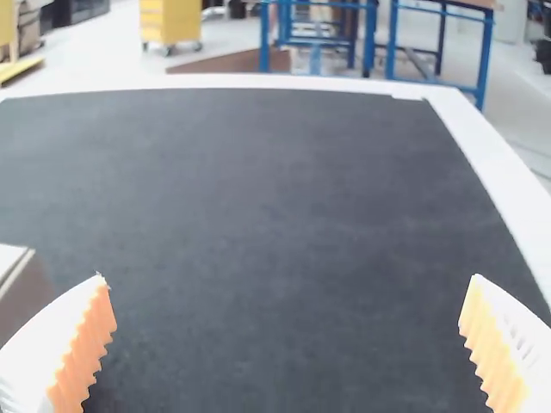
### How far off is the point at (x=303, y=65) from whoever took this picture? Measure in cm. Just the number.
412

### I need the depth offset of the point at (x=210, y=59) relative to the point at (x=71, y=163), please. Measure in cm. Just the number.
264

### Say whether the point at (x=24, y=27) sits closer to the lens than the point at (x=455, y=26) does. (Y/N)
Y

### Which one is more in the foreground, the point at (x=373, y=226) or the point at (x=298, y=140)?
point at (x=373, y=226)

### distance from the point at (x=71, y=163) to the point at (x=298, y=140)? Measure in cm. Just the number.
35

